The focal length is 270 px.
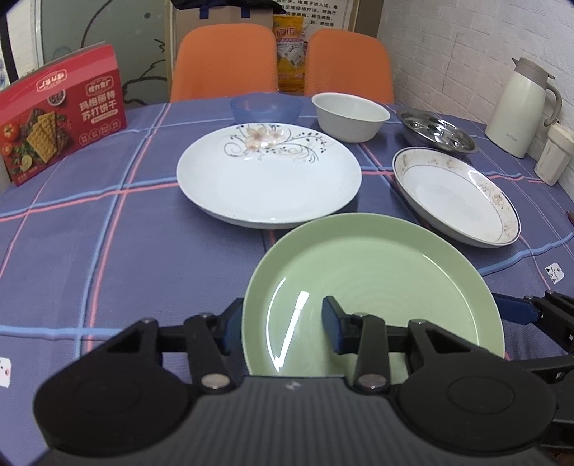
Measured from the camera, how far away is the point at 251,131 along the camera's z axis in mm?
305

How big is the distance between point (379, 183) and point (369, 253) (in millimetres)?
137

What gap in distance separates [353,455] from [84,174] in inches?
15.12

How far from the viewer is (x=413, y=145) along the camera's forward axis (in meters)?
0.35

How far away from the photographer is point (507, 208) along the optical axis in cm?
25.8

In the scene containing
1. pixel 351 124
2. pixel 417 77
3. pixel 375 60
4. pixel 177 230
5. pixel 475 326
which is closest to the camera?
pixel 475 326

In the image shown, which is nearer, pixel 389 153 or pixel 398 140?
pixel 389 153

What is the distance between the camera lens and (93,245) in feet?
0.62

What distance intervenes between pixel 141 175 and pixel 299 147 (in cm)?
18.9

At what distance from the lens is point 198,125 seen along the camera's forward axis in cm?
35.8

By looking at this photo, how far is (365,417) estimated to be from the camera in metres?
0.05

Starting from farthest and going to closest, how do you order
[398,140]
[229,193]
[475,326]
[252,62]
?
[252,62] > [398,140] > [229,193] > [475,326]

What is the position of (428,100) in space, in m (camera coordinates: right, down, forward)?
(0.540, -0.561, 0.888)

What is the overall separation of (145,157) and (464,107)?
956 millimetres

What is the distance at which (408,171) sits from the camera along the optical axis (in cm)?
30.0

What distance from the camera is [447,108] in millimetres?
795

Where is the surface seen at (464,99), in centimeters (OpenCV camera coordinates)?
(58.8, -48.6, 70.3)

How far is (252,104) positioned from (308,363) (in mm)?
357

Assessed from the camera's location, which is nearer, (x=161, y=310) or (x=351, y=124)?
(x=161, y=310)

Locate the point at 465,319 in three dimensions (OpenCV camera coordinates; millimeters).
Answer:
(122, 59, 158)

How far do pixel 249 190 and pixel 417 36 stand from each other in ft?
3.80

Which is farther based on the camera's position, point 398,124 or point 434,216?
point 398,124

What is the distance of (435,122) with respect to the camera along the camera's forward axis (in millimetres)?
379
